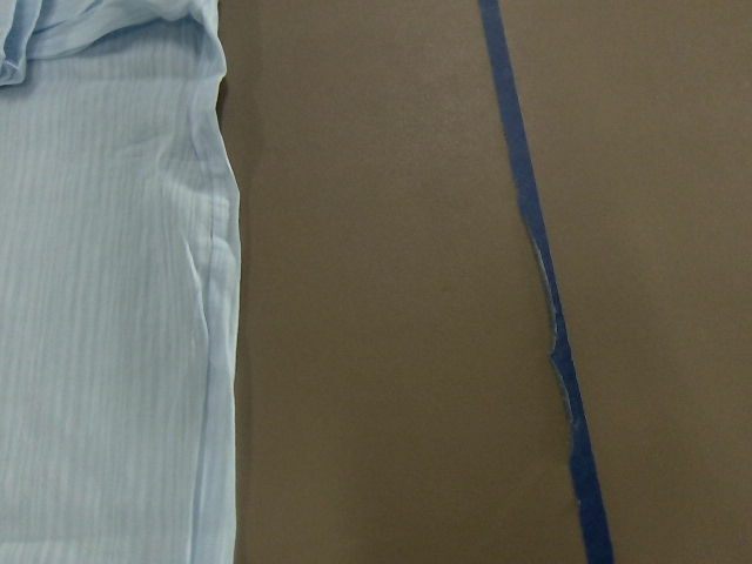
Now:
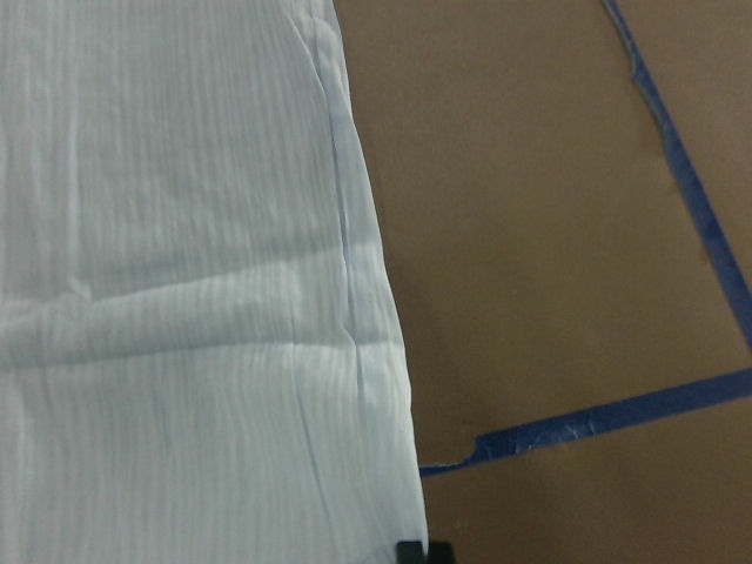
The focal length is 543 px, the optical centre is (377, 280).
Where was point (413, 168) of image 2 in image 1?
[287, 437]
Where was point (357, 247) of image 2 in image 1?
[208, 537]
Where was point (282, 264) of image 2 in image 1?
[127, 541]
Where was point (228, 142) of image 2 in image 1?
[99, 377]
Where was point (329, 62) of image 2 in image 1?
[220, 296]
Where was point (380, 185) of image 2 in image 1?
[249, 452]
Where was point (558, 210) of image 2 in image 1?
[436, 517]
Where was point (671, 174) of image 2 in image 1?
[571, 489]
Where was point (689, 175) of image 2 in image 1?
[591, 494]
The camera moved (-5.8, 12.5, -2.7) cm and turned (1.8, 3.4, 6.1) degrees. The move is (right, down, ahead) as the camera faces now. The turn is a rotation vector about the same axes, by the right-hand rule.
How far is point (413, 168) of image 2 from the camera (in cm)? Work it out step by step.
Same point in image 1: (287, 437)
Lens distortion: small
With the camera's turn undone = (287, 437) rotated by (-1.8, -3.4, -6.1) degrees = (271, 468)
Shift in y = 468 − 168 = 300 px
Pixels from centre = 468 − 280 = 188 px
Depth = (focal length × move down − pixels from centre × move ahead) / shift = (543 × 12.5 − 188 × (-2.7)) / 300 = (6787.5 − (-507.6)) / 300 = 7295.1 / 300 = 24.3 cm
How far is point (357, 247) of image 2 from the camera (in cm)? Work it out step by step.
Same point in image 1: (208, 537)
Lens distortion: small
With the camera's turn undone = (208, 537) rotated by (-1.8, -3.4, -6.1) degrees = (199, 582)
Shift in y = 582 − 247 = 335 px
Pixels from centre = 582 − 280 = 302 px
Depth = (focal length × move down − pixels from centre × move ahead) / shift = (543 × 12.5 − 302 × (-2.7)) / 335 = (6787.5 − (-815.4)) / 335 = 7602.9 / 335 = 22.7 cm
